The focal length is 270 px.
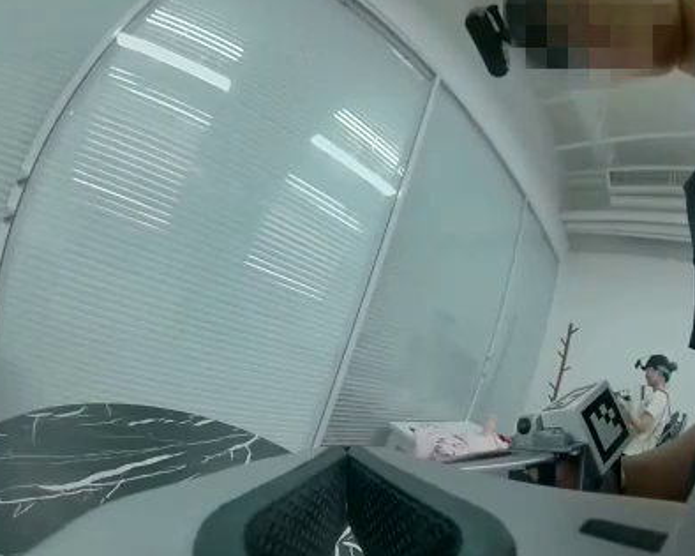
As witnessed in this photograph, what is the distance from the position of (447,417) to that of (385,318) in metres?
0.787

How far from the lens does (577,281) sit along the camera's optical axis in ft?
6.932

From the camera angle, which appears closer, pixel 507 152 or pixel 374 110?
pixel 374 110

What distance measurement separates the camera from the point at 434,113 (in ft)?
3.810

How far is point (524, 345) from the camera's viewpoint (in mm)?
1804

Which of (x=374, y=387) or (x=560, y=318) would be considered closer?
(x=374, y=387)

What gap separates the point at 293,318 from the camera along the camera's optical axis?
2.698ft

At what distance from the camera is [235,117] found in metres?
0.702

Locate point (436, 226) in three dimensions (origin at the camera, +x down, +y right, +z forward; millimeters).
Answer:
(-234, 396, 1168)

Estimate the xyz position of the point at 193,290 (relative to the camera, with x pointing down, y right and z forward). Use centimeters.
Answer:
(2.5, -41.4, 65.6)

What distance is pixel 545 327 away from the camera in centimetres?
206.9

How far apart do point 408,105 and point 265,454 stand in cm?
139.9

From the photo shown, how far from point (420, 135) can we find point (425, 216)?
0.361 metres

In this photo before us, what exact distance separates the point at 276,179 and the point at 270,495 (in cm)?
83.3

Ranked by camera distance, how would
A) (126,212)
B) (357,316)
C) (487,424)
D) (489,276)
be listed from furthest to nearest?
(489,276) → (487,424) → (357,316) → (126,212)

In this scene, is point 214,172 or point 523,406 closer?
point 214,172

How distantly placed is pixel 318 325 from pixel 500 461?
737mm

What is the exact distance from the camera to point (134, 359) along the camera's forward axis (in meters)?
0.563

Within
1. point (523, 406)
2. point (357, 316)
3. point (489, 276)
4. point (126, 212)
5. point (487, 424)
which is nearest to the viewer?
point (126, 212)

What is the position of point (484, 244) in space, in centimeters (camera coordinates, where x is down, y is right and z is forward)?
(-19.9, 75.2, 139.6)

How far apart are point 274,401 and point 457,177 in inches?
50.38

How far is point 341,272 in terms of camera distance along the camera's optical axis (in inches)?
35.99

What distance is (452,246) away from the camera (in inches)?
48.63
